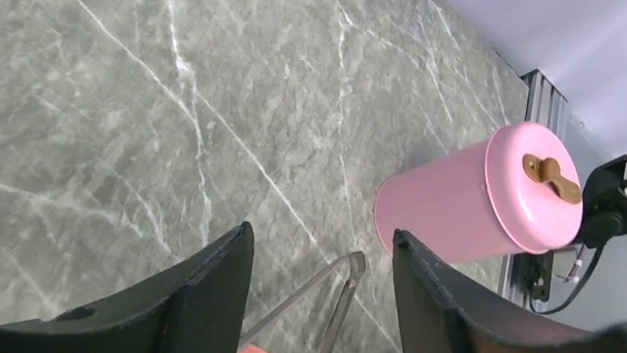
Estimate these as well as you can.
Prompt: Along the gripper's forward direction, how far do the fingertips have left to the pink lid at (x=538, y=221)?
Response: roughly 106 mm

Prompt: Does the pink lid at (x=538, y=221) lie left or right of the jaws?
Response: right

